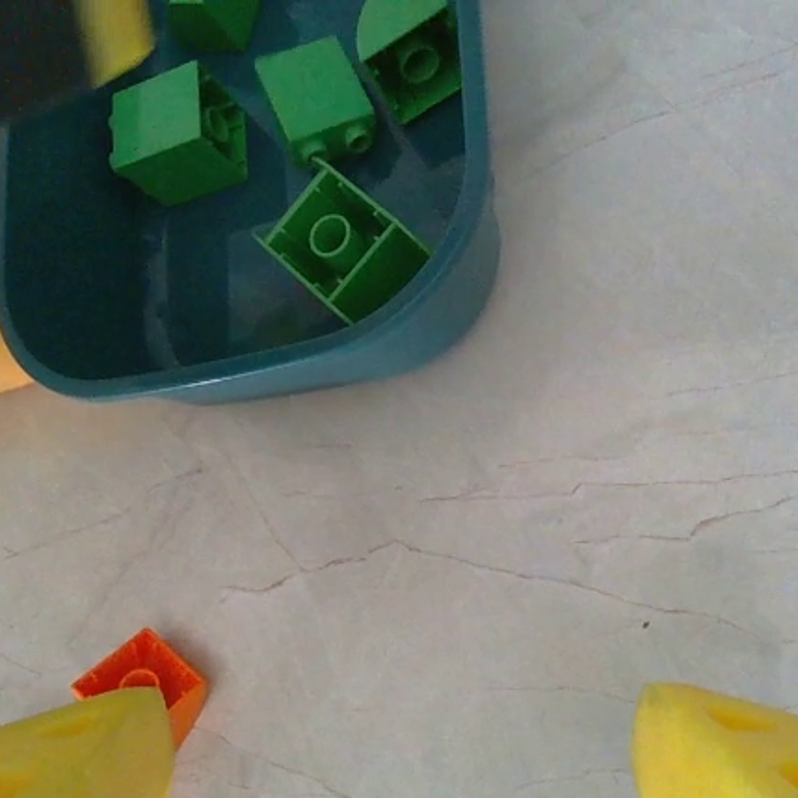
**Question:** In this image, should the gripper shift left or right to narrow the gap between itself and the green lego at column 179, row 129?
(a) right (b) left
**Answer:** (b) left

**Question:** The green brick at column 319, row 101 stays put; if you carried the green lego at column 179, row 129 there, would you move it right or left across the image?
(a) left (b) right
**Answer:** (b) right

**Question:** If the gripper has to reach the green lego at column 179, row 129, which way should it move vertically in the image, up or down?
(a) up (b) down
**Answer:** (a) up

